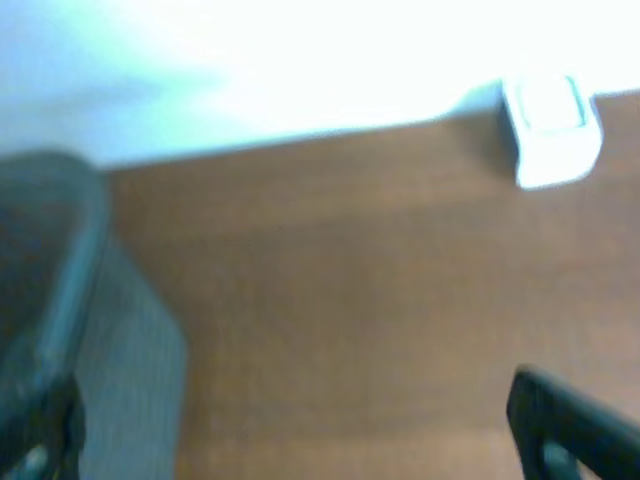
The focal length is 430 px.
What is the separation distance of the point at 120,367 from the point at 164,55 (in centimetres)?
39.7

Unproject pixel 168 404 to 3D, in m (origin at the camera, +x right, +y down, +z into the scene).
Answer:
(-0.157, 0.171, 0.439)

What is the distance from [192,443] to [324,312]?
0.204 m

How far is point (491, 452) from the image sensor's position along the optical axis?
1.409 feet

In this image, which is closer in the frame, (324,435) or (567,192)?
(324,435)

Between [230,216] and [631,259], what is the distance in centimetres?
48.8

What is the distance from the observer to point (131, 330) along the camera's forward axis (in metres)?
0.365

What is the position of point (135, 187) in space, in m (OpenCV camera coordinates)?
(-0.277, -0.079, 0.635)

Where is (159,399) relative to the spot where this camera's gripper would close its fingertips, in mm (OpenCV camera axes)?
(-153, 123, 322)

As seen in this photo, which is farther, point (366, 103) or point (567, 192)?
point (366, 103)

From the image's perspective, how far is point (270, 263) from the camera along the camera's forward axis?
21.74 inches

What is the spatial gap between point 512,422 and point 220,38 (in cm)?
54.7

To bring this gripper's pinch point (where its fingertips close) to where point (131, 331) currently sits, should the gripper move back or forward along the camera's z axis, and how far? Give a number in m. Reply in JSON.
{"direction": "forward", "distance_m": 0.269}

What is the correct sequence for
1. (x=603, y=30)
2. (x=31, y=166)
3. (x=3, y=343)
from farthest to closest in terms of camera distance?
(x=603, y=30), (x=3, y=343), (x=31, y=166)

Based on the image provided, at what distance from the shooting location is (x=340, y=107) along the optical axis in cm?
64.5

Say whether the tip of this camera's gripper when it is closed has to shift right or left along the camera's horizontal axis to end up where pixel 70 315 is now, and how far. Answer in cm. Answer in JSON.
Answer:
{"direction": "left", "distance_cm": 13.6}

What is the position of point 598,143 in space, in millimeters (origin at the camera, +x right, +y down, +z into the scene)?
(335, -117, 536)

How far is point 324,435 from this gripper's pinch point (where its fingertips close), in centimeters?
39.6

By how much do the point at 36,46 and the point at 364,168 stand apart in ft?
1.460

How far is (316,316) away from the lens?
0.513 metres

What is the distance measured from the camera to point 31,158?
0.992 ft

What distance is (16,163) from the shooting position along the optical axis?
30.6cm

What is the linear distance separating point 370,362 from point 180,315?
238 millimetres

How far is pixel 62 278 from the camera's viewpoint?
0.800 feet

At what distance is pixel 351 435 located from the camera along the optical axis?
0.449m

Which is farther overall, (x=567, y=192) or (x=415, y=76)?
(x=415, y=76)

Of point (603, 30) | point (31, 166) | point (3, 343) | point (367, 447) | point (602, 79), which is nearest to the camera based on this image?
point (31, 166)
